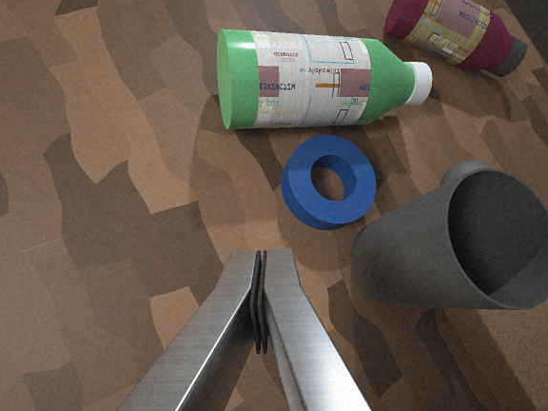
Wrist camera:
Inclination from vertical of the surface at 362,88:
47°
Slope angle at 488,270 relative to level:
89°
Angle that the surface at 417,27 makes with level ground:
79°
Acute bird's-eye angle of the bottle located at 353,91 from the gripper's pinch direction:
10°
